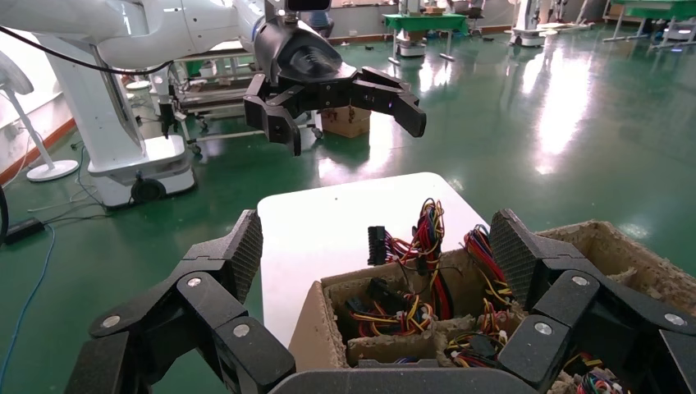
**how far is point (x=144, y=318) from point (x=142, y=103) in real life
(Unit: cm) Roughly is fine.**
Roughly 447 cm

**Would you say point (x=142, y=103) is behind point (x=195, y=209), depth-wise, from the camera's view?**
Yes

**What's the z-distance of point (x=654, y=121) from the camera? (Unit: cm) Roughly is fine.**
Roughly 321 cm

